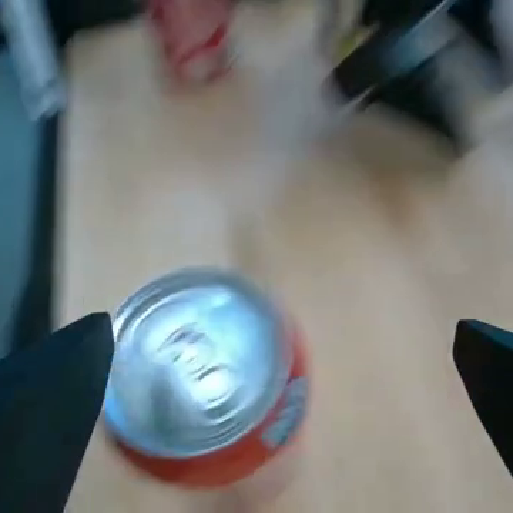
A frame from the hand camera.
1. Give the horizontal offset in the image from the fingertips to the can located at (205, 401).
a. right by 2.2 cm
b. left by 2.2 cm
b
